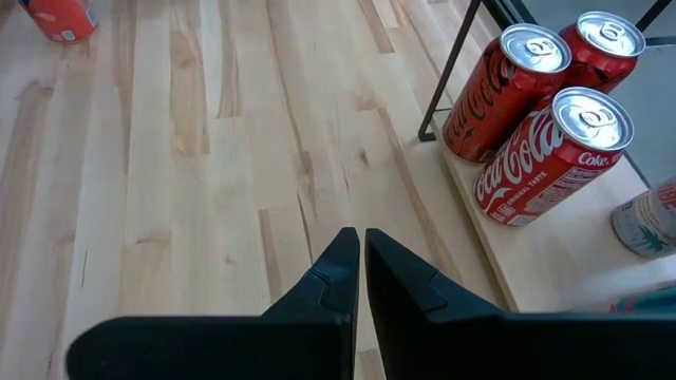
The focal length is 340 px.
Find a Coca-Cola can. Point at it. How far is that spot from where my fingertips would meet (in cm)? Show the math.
Where the fingertips would meet: at (368, 245), depth ≈ 10.9 cm
Coca-Cola can: at (571, 137), depth ≈ 21.9 cm
Forward = object depth - fingertip depth = 21.9 - 10.9 = 11.0 cm
Right of the fingertips ≈ 14.2 cm
Down from the fingertips ≈ -5.0 cm
Total distance = √(forward² + right² + down²) = √(11.0² + 14.2² + (-5.0)²) = 18.6 cm
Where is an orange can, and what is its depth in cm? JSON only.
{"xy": [64, 19], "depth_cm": 42.4}
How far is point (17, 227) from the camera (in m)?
0.33
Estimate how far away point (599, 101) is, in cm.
23.7
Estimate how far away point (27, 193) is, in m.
0.35
